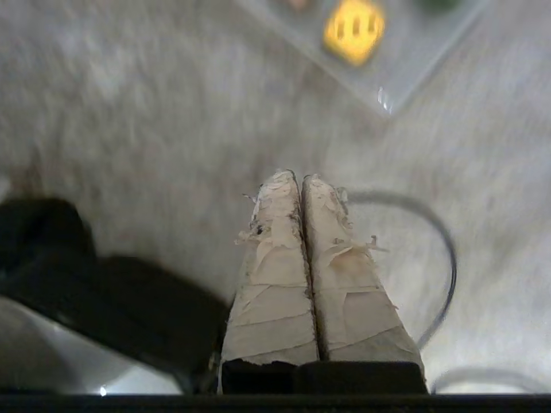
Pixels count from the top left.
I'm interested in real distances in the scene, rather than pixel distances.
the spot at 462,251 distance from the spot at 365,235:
13.3 cm
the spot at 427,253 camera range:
50.7 cm
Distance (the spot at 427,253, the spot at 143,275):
40.5 cm
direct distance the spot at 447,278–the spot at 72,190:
53.3 cm
